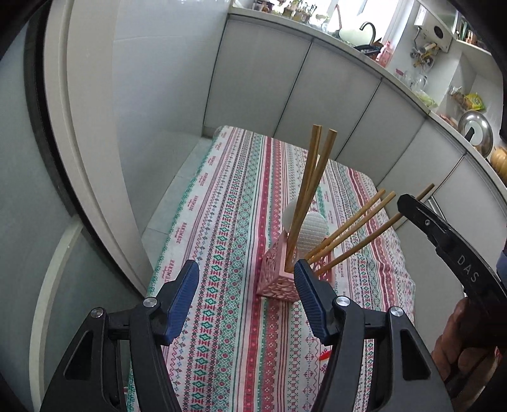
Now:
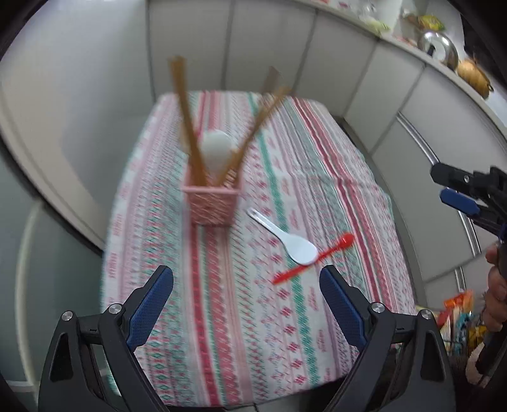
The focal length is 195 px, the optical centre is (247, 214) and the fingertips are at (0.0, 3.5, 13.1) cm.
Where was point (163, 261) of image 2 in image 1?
[221, 327]
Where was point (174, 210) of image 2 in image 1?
[237, 273]
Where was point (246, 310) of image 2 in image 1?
[292, 381]
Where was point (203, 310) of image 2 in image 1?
[254, 380]
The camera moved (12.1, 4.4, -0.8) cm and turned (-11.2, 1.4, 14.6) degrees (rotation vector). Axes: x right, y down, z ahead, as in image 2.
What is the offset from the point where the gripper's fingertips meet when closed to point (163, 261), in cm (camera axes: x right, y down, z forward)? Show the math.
Match in image 1: (221, 327)
Lens distortion: too large to triangulate
Estimated depth ≈ 27.4 cm
Right of the camera ≈ -12.9 cm
Down from the camera ≈ 7.3 cm
From the fingertips = (right, down, depth) − fingertips = (-12.9, 7.3, 27.4) − (0.0, 3.5, 13.1) = (-12.9, 3.8, 14.3) cm
Between the fingers? no
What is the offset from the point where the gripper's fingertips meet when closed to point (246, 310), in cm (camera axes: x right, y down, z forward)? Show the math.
Match in image 1: (292, 381)
Lens distortion: too large to triangulate
Estimated depth ≈ 25.9 cm
Right of the camera ≈ -0.2 cm
Down from the camera ≈ 13.9 cm
From the fingertips = (right, down, depth) − fingertips = (-0.2, 13.9, 25.9) − (0.0, 3.5, 13.1) = (-0.2, 10.4, 12.8) cm
Between the fingers? no
